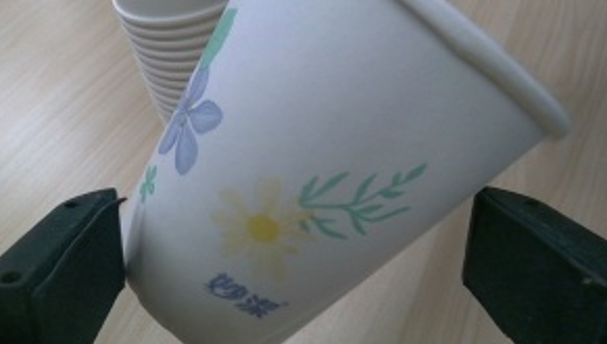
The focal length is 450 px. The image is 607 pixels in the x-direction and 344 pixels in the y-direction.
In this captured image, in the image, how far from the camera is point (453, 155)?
0.084 metres

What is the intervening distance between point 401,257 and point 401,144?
0.483 ft

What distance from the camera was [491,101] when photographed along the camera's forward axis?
66 millimetres

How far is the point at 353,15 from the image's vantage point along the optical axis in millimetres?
63

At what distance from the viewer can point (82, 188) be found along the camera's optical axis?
0.846ft

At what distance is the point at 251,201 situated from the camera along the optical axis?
0.266 feet

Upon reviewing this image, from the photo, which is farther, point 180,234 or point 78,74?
point 78,74

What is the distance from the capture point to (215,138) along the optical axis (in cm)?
7.9

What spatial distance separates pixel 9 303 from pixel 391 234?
0.069 metres

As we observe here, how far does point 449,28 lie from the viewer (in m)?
0.060

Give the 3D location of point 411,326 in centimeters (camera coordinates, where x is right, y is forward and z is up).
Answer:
(4.5, 19.6, -6.5)

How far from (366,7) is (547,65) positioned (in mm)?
279

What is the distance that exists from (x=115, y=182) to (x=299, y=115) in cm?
22.0

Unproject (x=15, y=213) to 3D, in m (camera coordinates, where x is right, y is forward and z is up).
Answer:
(-0.171, 0.250, -0.025)

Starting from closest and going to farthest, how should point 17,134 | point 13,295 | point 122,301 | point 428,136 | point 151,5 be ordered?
point 13,295 → point 428,136 → point 151,5 → point 122,301 → point 17,134

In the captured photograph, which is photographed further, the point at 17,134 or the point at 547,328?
the point at 17,134

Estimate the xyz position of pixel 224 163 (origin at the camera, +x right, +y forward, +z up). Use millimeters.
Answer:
(-14, 78, 1)

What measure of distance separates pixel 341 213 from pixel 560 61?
0.883ft

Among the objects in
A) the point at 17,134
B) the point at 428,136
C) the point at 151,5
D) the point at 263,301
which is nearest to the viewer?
the point at 428,136

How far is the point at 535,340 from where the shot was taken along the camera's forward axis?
0.080 metres

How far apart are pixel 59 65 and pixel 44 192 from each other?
0.138 m

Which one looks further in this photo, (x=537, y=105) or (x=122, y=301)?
(x=122, y=301)

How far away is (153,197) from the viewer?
90mm
